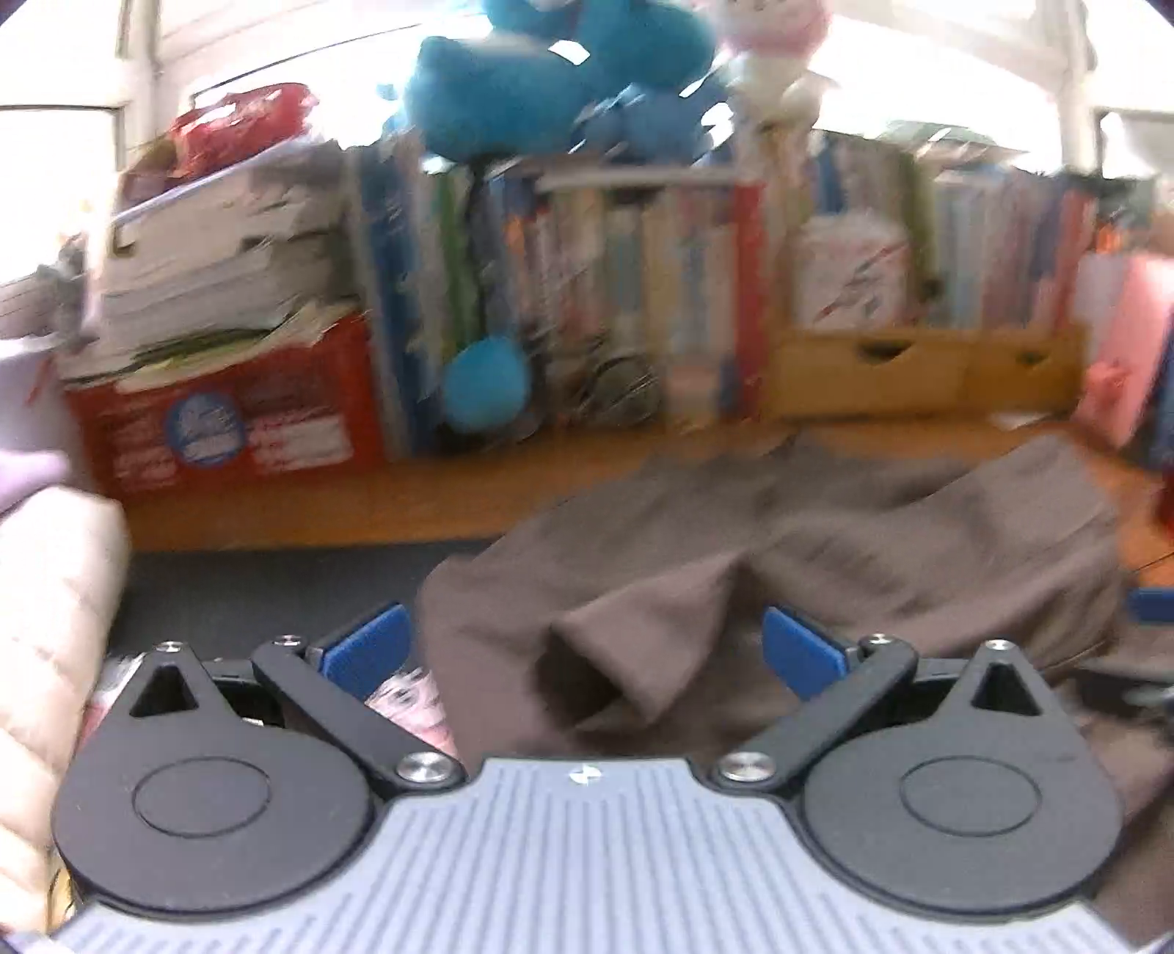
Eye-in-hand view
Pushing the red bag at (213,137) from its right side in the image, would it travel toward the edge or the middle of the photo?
the edge

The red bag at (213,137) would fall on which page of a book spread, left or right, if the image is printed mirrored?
right

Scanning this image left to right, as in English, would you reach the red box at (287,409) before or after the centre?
before

